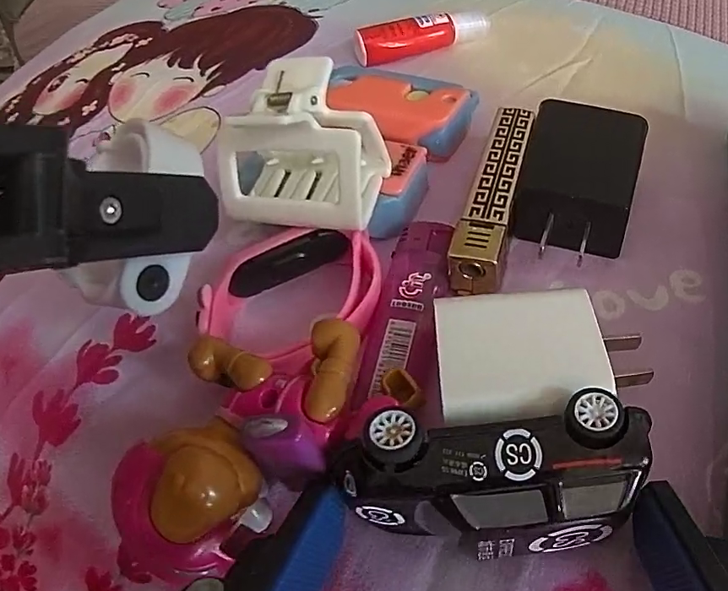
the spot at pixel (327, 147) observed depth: 14.8 cm
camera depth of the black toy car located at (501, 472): 9.6 cm
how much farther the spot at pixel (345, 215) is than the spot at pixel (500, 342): 3.8 cm
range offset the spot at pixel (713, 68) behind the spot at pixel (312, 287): 5.4 cm
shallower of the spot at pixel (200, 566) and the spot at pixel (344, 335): the spot at pixel (200, 566)
